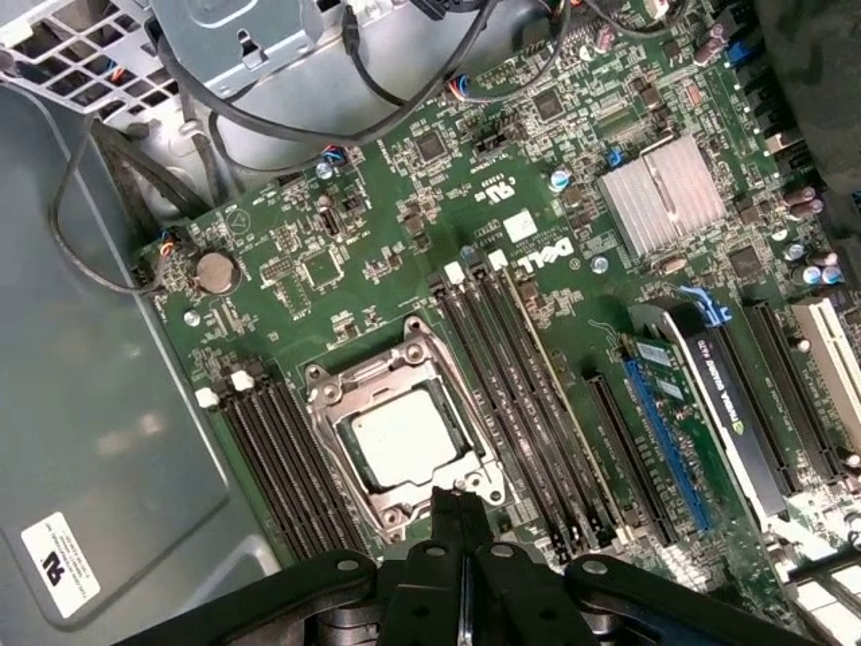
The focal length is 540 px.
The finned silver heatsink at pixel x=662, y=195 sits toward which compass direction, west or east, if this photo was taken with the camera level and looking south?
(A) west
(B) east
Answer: (A)
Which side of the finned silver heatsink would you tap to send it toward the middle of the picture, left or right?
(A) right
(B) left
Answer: (A)
